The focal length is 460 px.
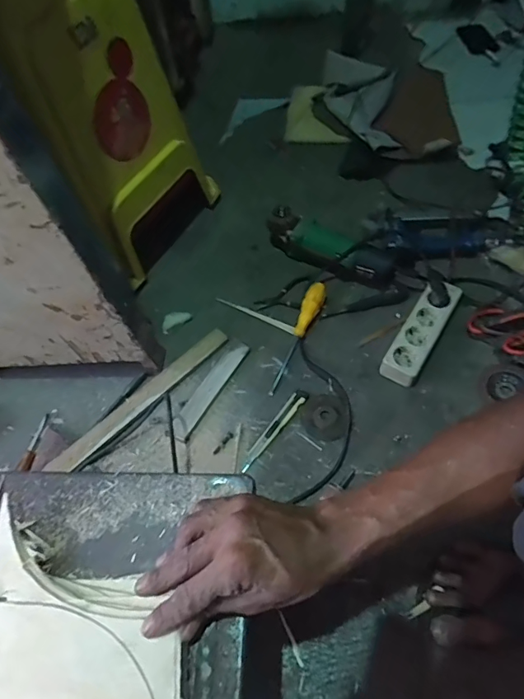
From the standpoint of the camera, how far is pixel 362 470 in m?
0.673

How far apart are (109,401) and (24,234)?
332 millimetres

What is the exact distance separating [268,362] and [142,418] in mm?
226

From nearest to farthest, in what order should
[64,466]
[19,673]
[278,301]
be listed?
[19,673], [64,466], [278,301]

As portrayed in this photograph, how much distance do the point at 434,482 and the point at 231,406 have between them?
0.419m

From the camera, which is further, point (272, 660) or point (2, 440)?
point (2, 440)

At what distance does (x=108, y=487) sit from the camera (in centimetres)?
43.7

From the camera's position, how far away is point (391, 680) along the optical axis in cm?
53.6

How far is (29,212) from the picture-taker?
1.584ft

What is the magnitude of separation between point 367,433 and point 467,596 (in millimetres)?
241

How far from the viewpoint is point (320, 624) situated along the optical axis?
57.2 cm

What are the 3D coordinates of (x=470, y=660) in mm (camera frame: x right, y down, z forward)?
(240, 357, 532)

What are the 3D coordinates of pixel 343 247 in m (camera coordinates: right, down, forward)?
(0.149, -0.187, 0.853)

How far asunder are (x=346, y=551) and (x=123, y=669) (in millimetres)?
185

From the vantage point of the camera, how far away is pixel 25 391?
794mm

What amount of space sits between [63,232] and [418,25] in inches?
53.10

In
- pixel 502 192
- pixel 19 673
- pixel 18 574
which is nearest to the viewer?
pixel 19 673

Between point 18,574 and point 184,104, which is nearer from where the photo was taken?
point 18,574

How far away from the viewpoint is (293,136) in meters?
1.115

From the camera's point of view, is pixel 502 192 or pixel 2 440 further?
pixel 502 192

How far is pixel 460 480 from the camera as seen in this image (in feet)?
1.189

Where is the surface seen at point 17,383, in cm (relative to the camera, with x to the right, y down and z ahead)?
(-42.1, 5.9, 79.9)

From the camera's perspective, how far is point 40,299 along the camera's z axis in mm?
612
